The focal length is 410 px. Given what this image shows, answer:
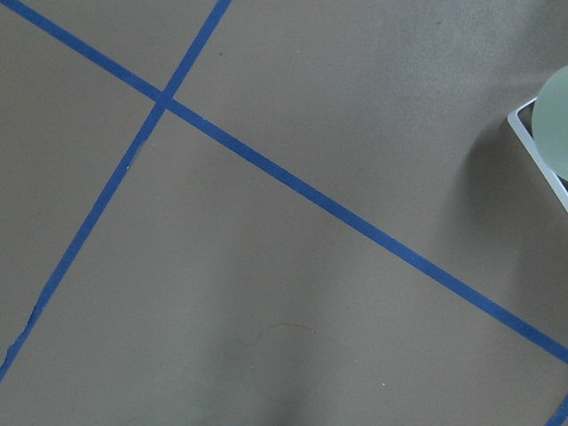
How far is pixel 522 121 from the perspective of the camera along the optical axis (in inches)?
11.75

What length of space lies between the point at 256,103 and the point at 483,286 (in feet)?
0.741

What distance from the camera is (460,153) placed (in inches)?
12.25

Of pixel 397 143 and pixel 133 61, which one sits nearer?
pixel 397 143

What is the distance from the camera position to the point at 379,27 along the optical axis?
316mm

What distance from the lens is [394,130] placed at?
31.6cm

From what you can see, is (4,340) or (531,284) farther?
(4,340)

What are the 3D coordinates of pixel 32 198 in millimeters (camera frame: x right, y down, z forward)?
(-214, -11, 347)

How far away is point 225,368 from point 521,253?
0.810 ft

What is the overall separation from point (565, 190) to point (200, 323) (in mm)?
293

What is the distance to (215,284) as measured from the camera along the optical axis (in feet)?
1.090

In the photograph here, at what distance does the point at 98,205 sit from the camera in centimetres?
34.1

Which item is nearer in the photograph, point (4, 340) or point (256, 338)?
point (256, 338)

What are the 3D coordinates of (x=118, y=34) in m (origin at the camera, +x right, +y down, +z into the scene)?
(-0.137, -0.147, 0.337)

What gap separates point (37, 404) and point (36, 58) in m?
0.295

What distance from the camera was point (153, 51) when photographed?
0.335 meters

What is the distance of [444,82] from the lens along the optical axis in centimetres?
31.2

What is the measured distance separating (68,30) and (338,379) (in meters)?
0.362

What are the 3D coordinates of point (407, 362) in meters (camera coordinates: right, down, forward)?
(0.096, 0.117, 0.318)

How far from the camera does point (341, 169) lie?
1.052 feet

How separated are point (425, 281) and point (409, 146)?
105 millimetres
